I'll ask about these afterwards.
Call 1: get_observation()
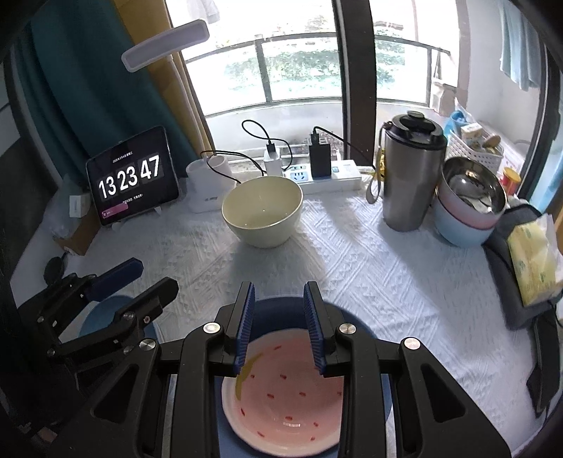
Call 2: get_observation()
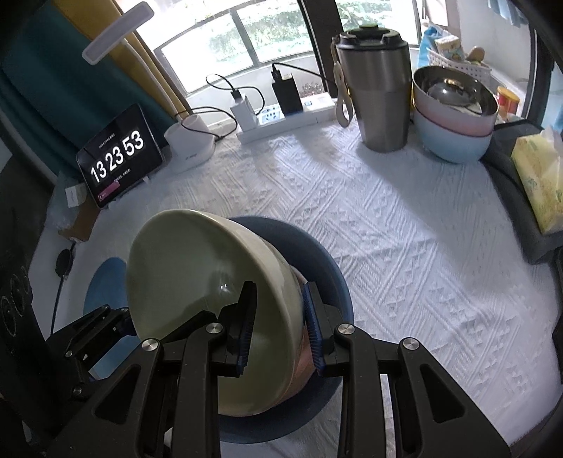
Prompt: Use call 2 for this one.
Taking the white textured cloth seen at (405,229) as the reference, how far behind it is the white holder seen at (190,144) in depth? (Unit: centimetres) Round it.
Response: 19 centimetres

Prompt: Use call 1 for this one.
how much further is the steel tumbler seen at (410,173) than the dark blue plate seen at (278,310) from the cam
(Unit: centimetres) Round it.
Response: 5 centimetres

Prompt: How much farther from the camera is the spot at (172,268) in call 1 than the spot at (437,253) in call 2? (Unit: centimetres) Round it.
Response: 15 centimetres

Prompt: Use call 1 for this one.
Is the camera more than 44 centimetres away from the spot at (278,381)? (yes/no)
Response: no

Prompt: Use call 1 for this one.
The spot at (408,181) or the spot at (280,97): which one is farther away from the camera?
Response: the spot at (280,97)

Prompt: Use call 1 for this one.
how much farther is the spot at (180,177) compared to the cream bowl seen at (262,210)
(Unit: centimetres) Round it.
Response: 12 centimetres

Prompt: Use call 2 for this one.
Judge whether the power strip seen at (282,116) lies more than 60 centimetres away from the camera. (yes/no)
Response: no

